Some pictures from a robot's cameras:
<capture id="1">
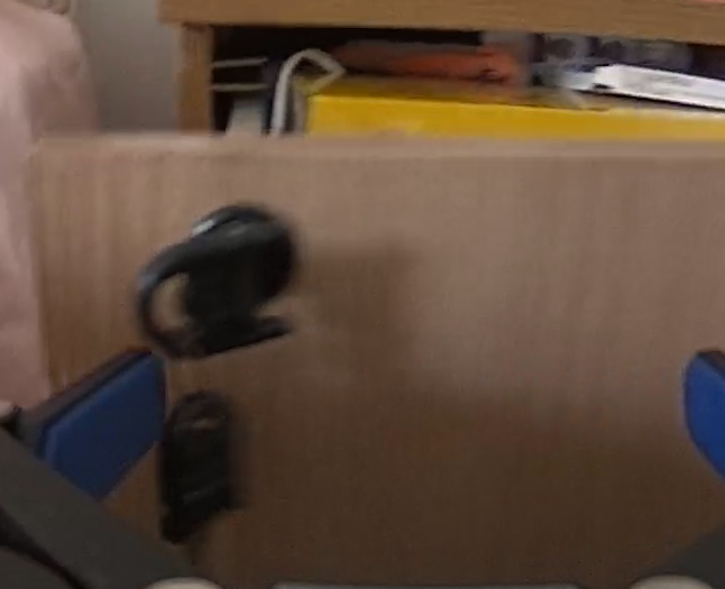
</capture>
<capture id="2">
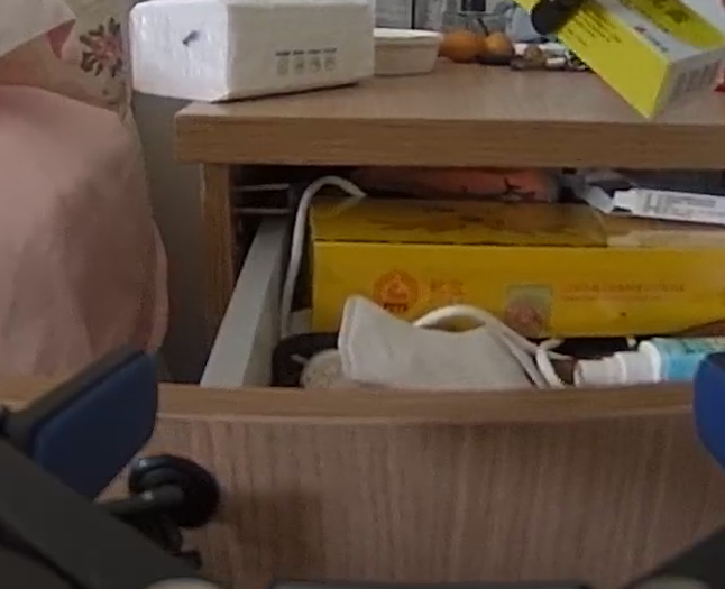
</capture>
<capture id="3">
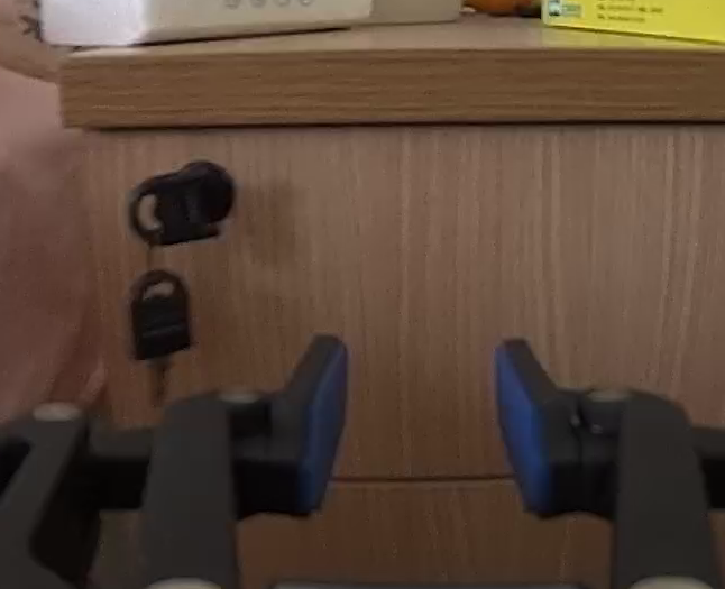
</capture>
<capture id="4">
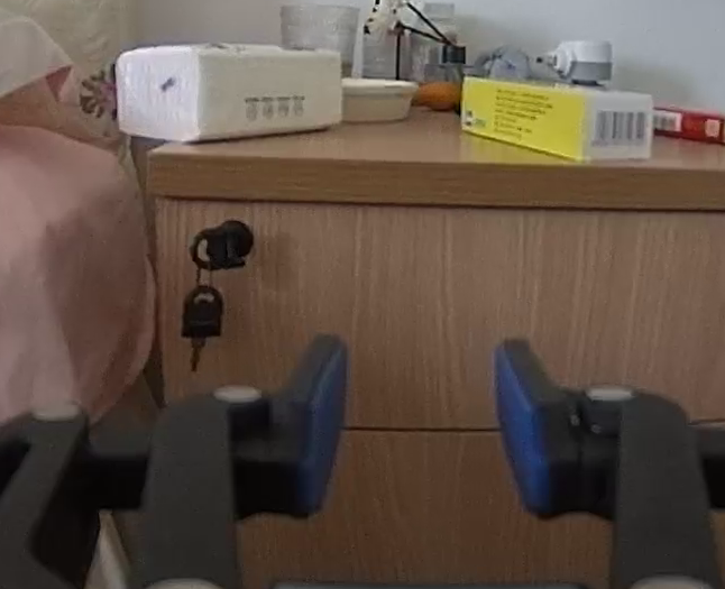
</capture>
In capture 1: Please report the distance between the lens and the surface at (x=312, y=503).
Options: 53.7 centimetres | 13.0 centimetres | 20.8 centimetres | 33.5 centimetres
20.8 centimetres
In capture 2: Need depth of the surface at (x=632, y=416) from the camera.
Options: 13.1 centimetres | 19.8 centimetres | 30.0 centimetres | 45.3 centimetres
19.8 centimetres
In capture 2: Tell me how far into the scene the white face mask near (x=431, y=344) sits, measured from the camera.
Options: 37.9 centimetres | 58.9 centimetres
37.9 centimetres
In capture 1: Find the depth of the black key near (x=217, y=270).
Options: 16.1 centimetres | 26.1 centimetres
16.1 centimetres
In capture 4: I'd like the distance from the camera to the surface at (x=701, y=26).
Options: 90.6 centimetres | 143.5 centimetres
90.6 centimetres
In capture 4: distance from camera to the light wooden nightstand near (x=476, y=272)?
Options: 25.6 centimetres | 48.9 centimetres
48.9 centimetres
